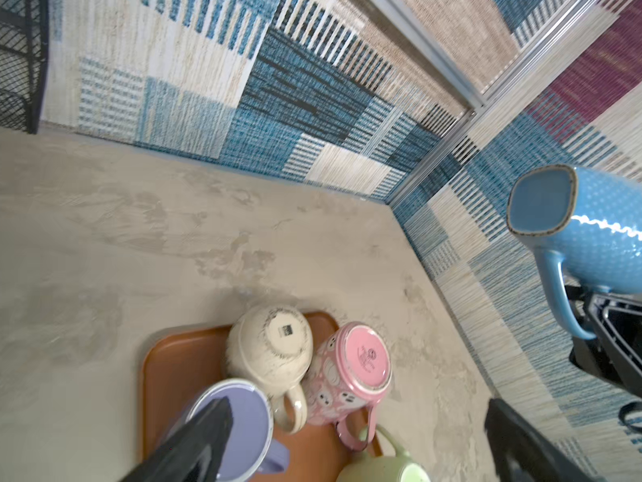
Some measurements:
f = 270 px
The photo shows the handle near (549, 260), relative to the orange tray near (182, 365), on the right.
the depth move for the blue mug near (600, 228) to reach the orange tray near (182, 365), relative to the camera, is farther
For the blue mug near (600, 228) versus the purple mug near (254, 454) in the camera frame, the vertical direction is up.
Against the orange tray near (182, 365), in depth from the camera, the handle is closer.
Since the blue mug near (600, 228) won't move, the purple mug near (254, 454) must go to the right in the image to meet it.
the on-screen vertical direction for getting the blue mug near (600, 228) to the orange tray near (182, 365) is down
